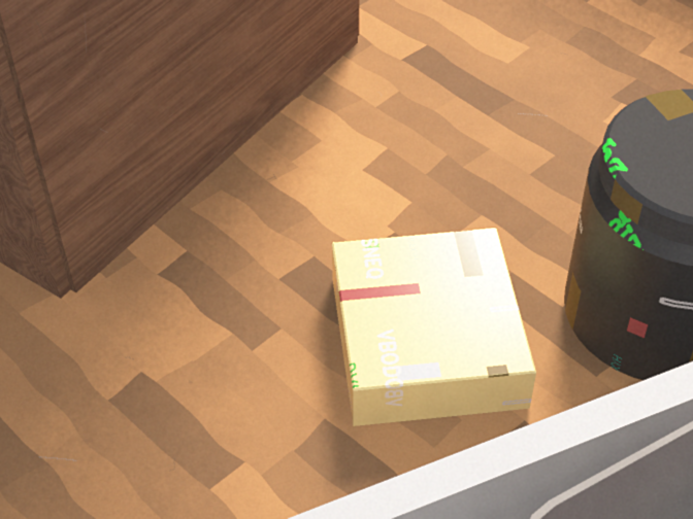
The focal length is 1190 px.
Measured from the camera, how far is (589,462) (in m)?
0.42

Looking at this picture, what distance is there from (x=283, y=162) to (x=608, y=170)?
0.660 feet

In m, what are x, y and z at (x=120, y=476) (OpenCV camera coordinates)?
(-0.092, 0.088, 0.484)

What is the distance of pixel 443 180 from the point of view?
0.60m

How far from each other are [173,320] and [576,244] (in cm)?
18.3

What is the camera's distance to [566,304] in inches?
20.87

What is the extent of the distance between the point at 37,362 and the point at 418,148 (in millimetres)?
221

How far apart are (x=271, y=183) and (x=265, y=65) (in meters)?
0.06

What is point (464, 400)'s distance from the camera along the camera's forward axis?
0.49m

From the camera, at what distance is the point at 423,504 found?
0.39 m

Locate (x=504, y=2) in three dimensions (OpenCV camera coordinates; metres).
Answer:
(0.093, -0.152, 0.701)

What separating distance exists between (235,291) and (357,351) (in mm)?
84

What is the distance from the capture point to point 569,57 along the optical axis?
0.67m

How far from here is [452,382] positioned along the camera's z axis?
19.05 inches

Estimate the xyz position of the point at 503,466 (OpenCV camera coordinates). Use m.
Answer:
(0.053, 0.070, 0.398)

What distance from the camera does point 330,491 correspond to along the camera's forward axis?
47.9 cm

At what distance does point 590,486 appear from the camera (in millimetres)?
349

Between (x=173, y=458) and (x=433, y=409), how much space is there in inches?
4.31
